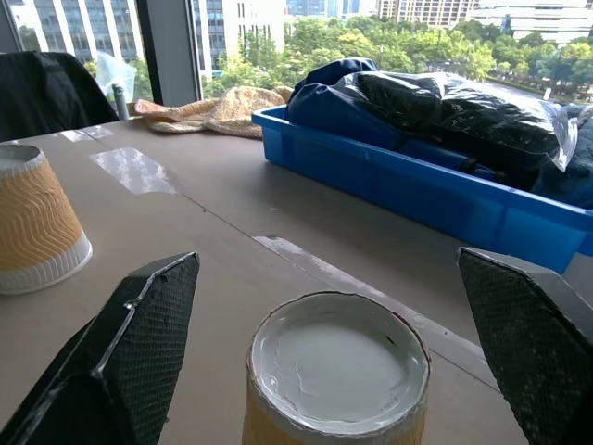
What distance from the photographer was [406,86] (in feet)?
1.16

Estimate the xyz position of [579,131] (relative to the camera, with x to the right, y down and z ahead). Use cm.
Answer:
(22.6, -7.2, 28.3)

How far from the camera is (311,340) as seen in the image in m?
0.10

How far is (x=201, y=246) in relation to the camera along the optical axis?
0.993 feet

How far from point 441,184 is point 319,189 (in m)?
0.14

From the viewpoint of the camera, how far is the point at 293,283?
261mm

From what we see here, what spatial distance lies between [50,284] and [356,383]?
9.80 inches

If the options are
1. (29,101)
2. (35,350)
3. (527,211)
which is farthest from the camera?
(29,101)

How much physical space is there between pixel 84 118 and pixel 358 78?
928 millimetres

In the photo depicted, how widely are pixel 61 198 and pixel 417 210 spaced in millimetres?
288

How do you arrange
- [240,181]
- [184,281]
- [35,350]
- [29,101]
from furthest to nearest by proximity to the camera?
[29,101] > [240,181] > [35,350] > [184,281]

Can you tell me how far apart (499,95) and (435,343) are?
0.25m

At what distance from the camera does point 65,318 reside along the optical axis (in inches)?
9.13

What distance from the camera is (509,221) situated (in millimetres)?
274

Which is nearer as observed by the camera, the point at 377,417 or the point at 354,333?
the point at 377,417

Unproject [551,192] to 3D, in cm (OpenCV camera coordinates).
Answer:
(20.0, -2.4, 27.8)

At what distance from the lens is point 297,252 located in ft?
0.96

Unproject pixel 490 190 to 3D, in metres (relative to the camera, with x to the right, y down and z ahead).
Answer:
(0.149, -0.024, 0.271)

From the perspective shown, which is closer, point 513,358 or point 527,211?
point 513,358

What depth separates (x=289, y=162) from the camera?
441 mm

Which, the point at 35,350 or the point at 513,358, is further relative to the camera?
the point at 35,350

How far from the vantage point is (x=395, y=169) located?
32.4cm

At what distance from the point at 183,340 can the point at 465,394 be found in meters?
0.16
